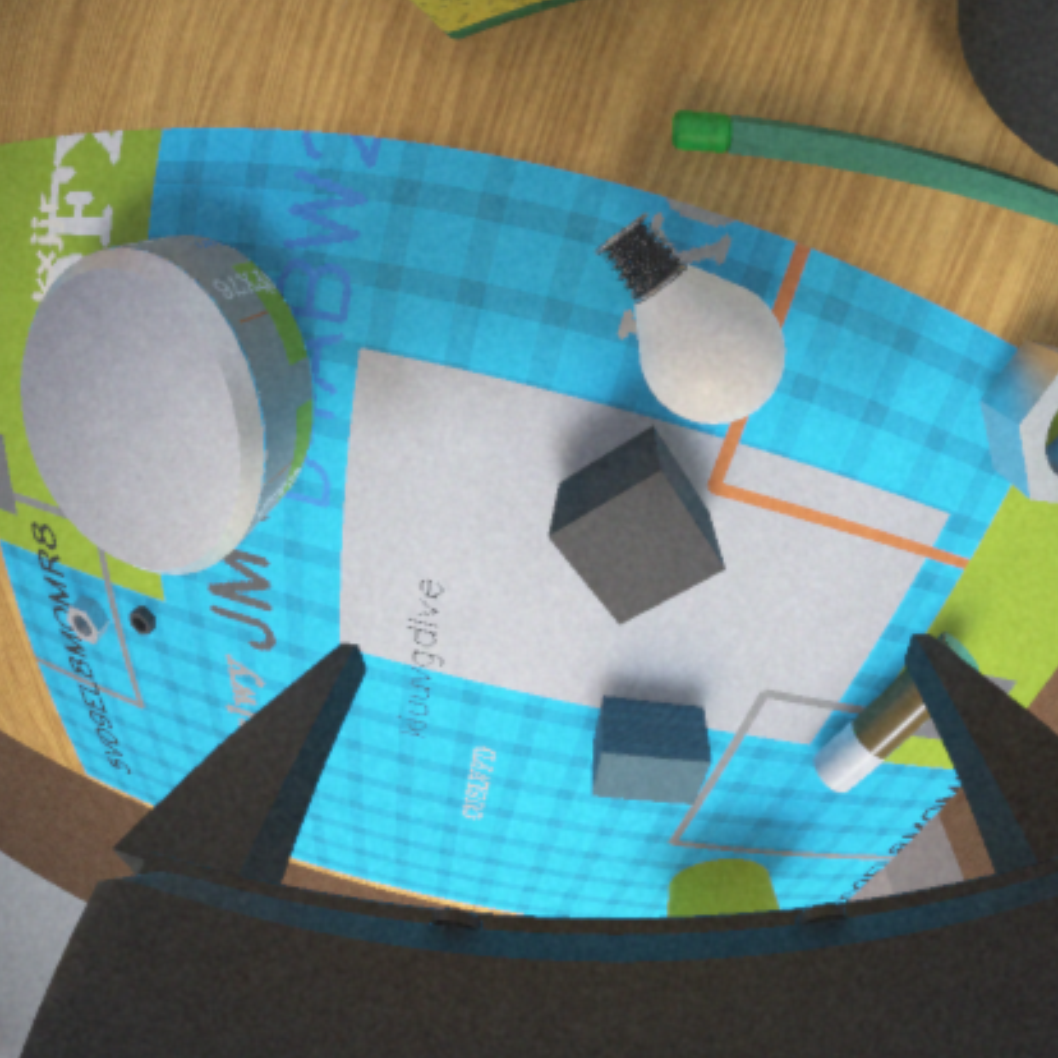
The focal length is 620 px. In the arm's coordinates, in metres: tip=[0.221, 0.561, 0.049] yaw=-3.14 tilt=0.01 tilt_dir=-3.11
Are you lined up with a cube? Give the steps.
Cube: pixel (635, 527)
Spot straight below the gripper: (631, 563)
Gap right in the picture ≈ 0.001 m
Gap up in the picture ≈ 0.009 m
Picture right, in the arm's axes = (cos(yaw), sin(yaw)) = (cos(-3.14), sin(-3.14)) = (-1.000, -0.002)
Picture up, in the arm's axes = (-sin(yaw), cos(yaw)) = (0.002, -1.000)
Move = gap right × picture right + gap up × picture up = 0.001 × (-1.000, -0.002) + 0.009 × (0.002, -1.000) = (-0.001, -0.009) m
Target = tip + move = (0.221, 0.561) + (-0.001, -0.009) = (0.220, 0.552) m
Length of the move = √((-0.001)² + (-0.009)²) = 0.009 m
Lined up (within 0.02 m)? 0.009 < 0.02, so yes
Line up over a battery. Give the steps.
Battery: pixel (877, 729)
Spot straight below the gripper: (631, 563)
Gap right in the picture ≈ 0.081 m
Gap up in the picture ≈ -0.075 m
Picture right, in the arm's axes = (cos(yaw), sin(yaw)) = (cos(-3.14), sin(-3.14)) = (-1.000, -0.002)
Picture up, in the arm's axes = (-sin(yaw), cos(yaw)) = (0.002, -1.000)
Move = gap right × picture right + gap up × picture up = 0.081 × (-1.000, -0.002) + (-0.075) × (0.002, -1.000) = (-0.081, 0.075) m
Target = tip + move = (0.221, 0.561) + (-0.081, 0.075) = (0.140, 0.636) m
Length of the move = √((-0.081)² + 0.075²) = 0.110 m
Lined up already (within 0.02 m)? 0.110 ≥ 0.02, so no
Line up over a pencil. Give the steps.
Pencil: pixel (877, 162)
Spot straight below the gripper: (631, 563)
Gap right in the picture ≈ 0.056 m
Gap up in the picture ≈ 0.089 m
Picture right, in the arm's axes = (cos(yaw), sin(yaw)) = (cos(-3.14), sin(-3.14)) = (-1.000, -0.002)
Picture up, in the arm's axes = (-sin(yaw), cos(yaw)) = (0.002, -1.000)
Move = gap right × picture right + gap up × picture up = 0.056 × (-1.000, -0.002) + 0.089 × (0.002, -1.000) = (-0.056, -0.089) m
Target = tip + move = (0.221, 0.561) + (-0.056, -0.089) = (0.165, 0.472) m
Length of the move = √((-0.056)² + (-0.089)²) = 0.105 m
Lined up already (within 0.02 m)? 0.105 ≥ 0.02, so no
